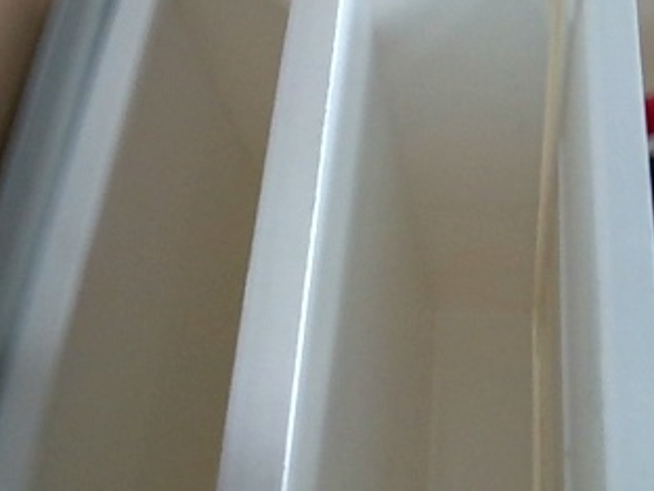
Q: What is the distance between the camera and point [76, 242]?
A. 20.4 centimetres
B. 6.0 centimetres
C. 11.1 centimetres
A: A
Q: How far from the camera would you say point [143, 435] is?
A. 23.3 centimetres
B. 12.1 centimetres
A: A
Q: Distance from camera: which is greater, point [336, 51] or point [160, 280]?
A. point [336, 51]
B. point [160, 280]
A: B
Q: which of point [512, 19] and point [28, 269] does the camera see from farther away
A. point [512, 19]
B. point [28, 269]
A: A
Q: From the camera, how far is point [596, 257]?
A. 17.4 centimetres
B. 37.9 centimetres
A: A
